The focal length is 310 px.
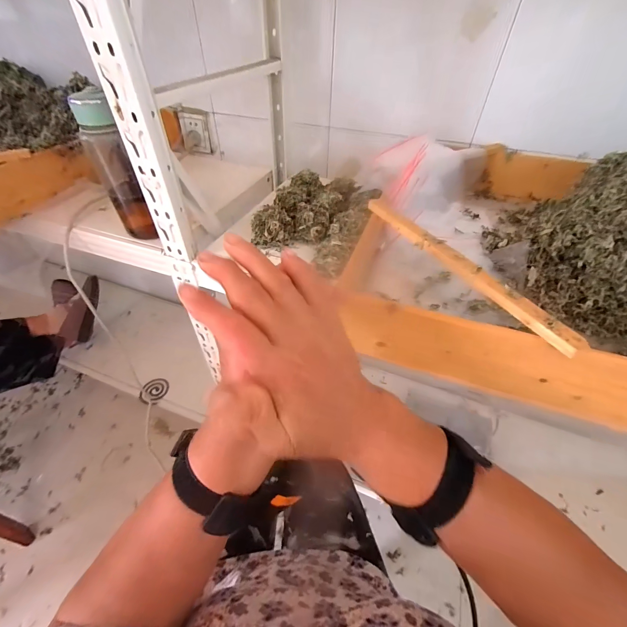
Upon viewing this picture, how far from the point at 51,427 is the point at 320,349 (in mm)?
1235

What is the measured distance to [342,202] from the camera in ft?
1.72

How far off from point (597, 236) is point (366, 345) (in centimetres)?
35.0

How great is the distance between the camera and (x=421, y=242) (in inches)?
13.85

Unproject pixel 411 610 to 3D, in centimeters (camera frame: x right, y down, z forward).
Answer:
(8.3, 25.2, 26.1)

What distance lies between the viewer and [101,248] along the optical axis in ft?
1.80

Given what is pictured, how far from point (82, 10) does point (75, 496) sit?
1126 millimetres

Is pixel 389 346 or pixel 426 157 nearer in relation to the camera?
pixel 389 346

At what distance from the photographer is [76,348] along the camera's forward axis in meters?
1.03

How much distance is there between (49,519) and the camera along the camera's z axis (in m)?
0.85

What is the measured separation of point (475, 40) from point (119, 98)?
564 mm

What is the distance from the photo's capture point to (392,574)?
84.7 centimetres

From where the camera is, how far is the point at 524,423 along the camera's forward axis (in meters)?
1.02

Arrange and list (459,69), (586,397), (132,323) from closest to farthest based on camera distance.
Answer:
(586,397) < (459,69) < (132,323)

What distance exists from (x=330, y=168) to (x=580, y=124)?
48.6cm

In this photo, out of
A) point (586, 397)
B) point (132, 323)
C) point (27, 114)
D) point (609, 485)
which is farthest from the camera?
point (132, 323)

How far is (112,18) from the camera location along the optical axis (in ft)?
0.93

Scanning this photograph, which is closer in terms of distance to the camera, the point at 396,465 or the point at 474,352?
the point at 396,465

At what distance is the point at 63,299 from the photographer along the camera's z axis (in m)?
0.97

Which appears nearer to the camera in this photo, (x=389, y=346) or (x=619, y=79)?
(x=389, y=346)

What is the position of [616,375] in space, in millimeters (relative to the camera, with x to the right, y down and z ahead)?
(260, 53, 265)

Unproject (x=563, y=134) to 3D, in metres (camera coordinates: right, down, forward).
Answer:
(0.490, -0.351, 0.603)

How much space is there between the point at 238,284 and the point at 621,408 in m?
0.35
